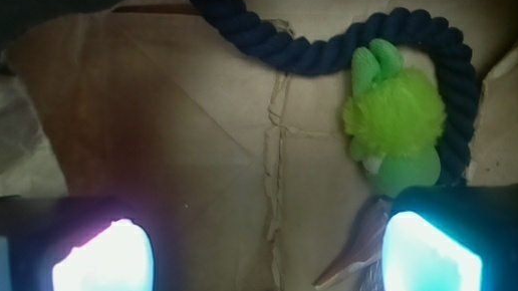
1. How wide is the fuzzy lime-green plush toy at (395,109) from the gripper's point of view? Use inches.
2 inches
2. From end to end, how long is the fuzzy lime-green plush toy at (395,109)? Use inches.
3 inches
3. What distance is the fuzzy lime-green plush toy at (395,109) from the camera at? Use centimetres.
14 centimetres
